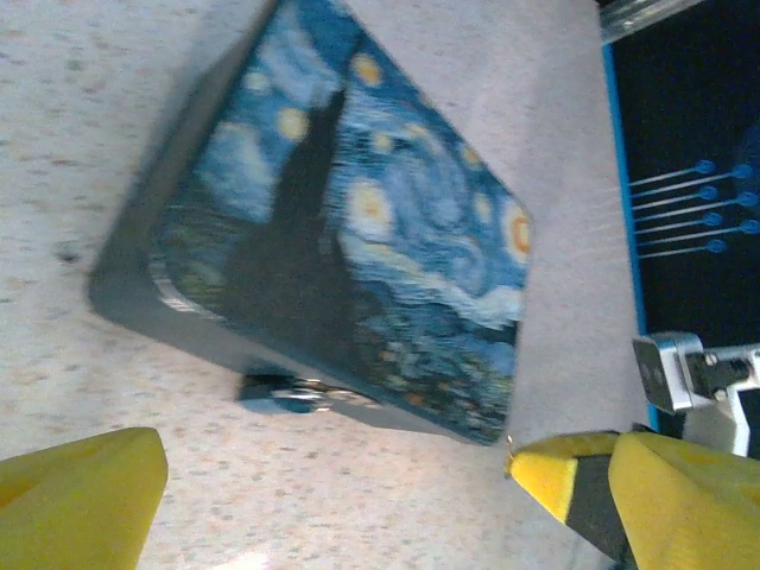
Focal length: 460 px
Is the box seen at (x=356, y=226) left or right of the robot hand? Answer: left
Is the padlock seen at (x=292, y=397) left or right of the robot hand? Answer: left
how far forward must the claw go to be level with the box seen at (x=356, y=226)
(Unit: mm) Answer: about 86 mm
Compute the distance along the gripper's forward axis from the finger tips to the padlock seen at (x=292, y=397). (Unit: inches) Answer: about 2.9 in
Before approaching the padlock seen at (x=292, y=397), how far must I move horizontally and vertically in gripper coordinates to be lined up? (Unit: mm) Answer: 37 mm left / 49 mm down
